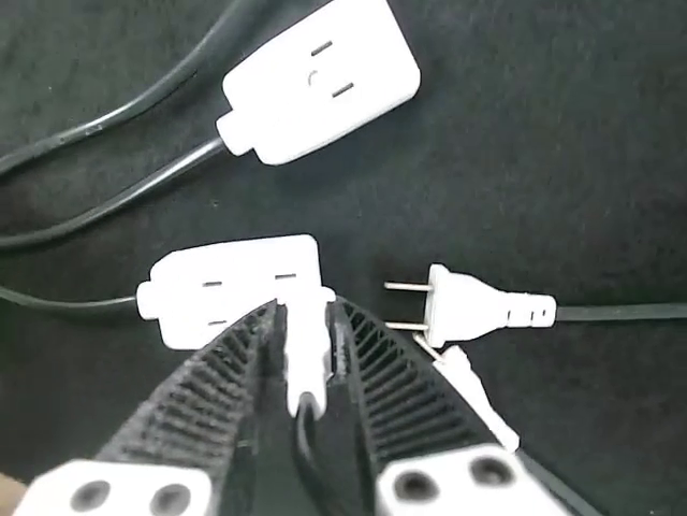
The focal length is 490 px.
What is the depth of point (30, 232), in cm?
16.8
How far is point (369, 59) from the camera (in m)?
0.126
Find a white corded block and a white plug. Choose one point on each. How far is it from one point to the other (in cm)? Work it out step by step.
White corded block: at (201, 289), depth ≈ 13.7 cm
White plug: at (341, 67), depth ≈ 12.7 cm
Gap in the image plane ≈ 7.1 cm
Depth gap = 13.7 − 12.7 = 1.0 cm
Total distance = √(gap in the image plane² + depth gap²) = √(7.1² + 1.0²) = 7.2 cm
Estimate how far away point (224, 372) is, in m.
0.100
